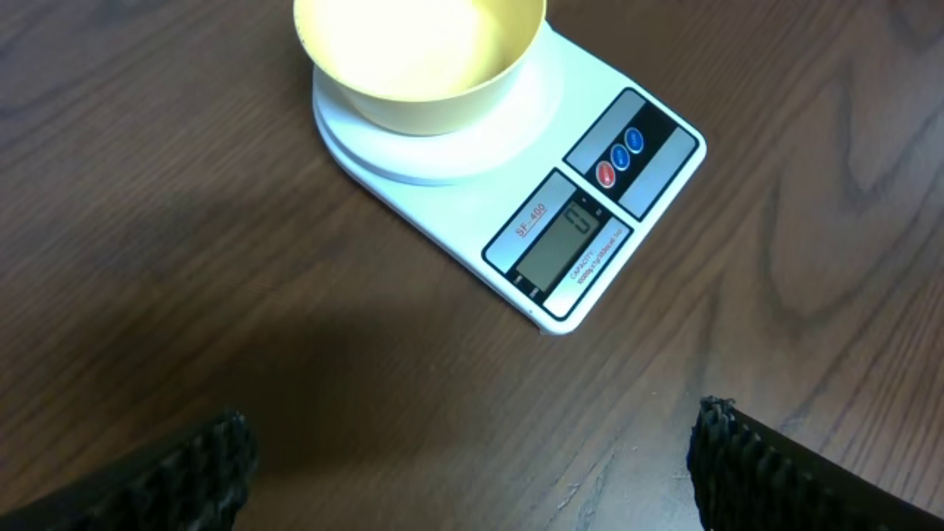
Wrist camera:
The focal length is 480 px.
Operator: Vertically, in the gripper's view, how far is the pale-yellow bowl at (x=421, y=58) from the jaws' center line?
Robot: 59 mm up
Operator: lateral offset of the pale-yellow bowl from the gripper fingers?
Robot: 29 mm left
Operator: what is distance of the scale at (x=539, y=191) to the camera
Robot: approx. 260 mm
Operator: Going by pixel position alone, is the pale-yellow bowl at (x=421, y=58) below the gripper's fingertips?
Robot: nope
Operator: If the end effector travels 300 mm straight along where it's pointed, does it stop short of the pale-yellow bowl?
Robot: nope
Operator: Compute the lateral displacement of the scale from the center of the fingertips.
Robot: 35 mm right
